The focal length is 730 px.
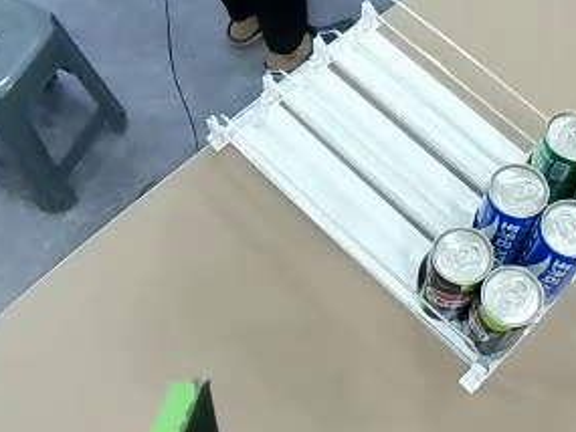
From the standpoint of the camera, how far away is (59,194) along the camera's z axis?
1710 mm

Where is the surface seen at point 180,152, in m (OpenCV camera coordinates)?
(-0.274, -0.158, 1.830)

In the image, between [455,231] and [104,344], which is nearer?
[455,231]

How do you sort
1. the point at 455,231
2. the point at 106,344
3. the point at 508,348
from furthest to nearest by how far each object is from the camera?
the point at 106,344 > the point at 508,348 > the point at 455,231

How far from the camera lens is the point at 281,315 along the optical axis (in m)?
0.700

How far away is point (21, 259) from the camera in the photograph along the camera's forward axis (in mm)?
1725

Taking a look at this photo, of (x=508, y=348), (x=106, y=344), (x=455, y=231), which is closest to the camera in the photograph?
(x=455, y=231)

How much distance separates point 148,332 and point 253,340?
0.343 ft

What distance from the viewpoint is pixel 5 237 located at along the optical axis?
5.747 feet

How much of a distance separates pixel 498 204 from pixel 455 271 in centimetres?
6.6

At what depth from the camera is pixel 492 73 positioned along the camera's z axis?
79.1 centimetres

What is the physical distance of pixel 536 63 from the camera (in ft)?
2.603

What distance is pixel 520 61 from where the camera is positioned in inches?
31.28

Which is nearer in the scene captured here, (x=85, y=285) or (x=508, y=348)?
(x=508, y=348)

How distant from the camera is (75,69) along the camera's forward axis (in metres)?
1.597

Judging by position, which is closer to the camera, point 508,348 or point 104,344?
point 508,348

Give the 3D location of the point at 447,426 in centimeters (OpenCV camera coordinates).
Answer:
(14.3, 19.8, 64.5)

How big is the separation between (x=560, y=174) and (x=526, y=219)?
0.239 ft

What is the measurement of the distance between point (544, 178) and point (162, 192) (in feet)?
1.283

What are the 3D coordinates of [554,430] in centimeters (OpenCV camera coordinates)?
(24.4, 20.7, 63.3)

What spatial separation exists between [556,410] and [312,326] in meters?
0.247

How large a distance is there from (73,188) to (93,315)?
1.153 meters

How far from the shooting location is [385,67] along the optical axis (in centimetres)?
79.9
